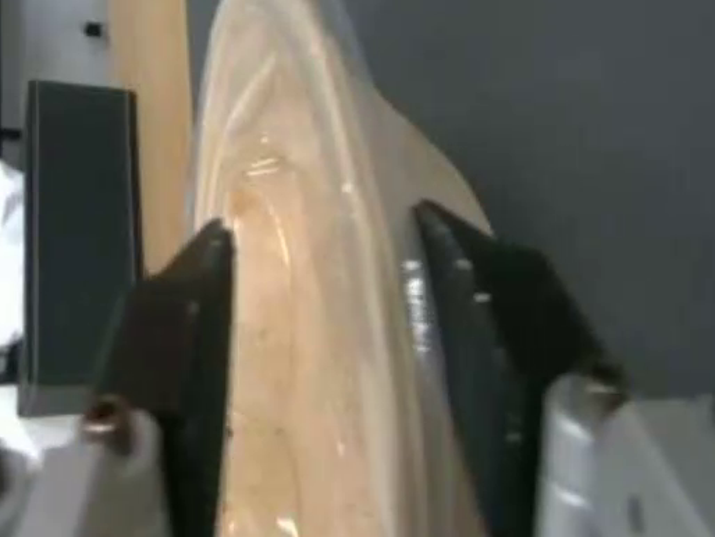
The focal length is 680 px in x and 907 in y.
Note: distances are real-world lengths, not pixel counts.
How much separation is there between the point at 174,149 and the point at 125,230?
9.4 cm

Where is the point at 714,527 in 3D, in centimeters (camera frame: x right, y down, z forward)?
(3.3, 1.8, 6.9)

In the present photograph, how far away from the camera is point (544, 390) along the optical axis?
9.5 cm

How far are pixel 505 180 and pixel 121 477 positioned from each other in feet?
0.439

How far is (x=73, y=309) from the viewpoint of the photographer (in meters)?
0.491

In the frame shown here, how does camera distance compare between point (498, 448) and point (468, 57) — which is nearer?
point (498, 448)

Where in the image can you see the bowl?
(309,162)

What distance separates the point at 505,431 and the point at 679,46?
8.3 centimetres

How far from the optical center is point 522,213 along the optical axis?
184mm

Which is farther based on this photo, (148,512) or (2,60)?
(2,60)

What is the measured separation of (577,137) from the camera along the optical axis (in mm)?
168

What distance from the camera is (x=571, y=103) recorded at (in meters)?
0.170

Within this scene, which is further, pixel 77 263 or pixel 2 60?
pixel 2 60

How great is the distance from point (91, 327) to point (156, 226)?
76mm

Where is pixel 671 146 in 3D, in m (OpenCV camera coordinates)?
(0.064, -0.019, 0.148)

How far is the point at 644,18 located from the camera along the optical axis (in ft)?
0.501

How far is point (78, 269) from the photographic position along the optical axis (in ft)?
1.649

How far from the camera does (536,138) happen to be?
0.587 ft
